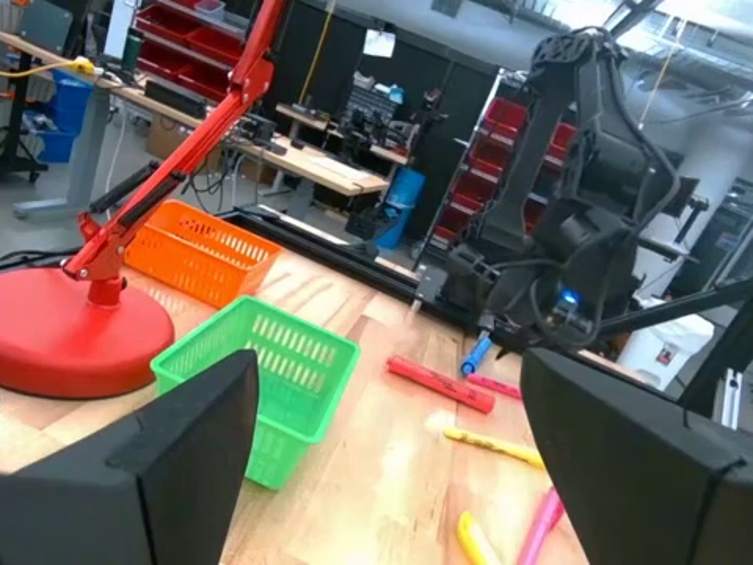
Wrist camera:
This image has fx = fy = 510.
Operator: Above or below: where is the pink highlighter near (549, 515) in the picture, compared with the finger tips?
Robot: In the picture, the pink highlighter near (549, 515) is below the finger tips.
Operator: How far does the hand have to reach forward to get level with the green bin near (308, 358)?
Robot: It's 296 mm.
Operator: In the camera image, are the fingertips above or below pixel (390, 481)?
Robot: In the camera image, the fingertips are above pixel (390, 481).
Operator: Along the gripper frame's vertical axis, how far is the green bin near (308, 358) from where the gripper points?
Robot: You'd move 153 mm down.
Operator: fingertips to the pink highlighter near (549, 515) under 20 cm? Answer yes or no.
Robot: No
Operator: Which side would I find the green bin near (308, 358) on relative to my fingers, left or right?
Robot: Left, that's it.
